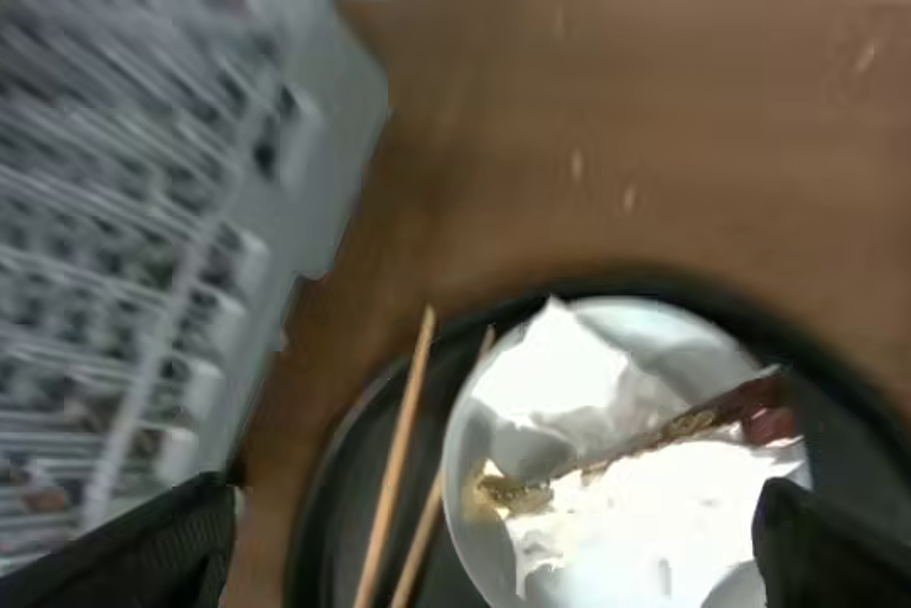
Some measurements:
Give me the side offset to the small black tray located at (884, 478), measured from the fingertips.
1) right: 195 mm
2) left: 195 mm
1)
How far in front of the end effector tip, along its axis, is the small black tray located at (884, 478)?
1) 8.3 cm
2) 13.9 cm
2)
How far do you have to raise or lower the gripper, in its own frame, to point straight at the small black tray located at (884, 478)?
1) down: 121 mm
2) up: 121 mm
1)
